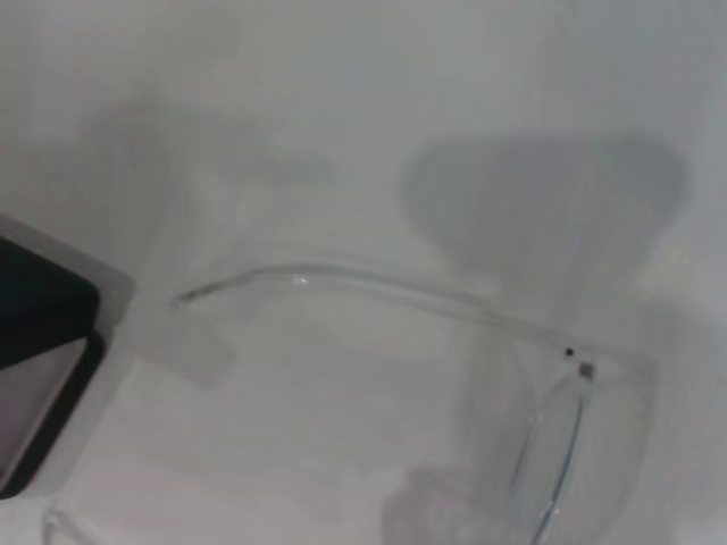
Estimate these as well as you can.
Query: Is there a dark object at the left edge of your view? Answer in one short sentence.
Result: Yes, there is a dark object at the left edge.
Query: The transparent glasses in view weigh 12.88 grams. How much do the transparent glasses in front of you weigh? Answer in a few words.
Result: 12.88 grams
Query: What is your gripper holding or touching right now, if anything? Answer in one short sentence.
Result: No gripper is visible in the photo, and nothing can be seen being held.
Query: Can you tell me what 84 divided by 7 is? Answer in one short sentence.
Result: 84 divided by 7 is 12.
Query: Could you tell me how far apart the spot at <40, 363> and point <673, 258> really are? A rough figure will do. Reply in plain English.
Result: The spot at <40, 363> and point <673, 258> sit about 25 centimeters from each other.
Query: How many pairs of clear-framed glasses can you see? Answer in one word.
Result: One
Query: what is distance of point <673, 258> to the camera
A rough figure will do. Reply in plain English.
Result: Relative to the camera, point <673, 258> sits at a depth of 27 centimeters.
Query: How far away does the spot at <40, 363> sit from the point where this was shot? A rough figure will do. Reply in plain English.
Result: From the lens, the spot at <40, 363> is about 27 centimeters away.
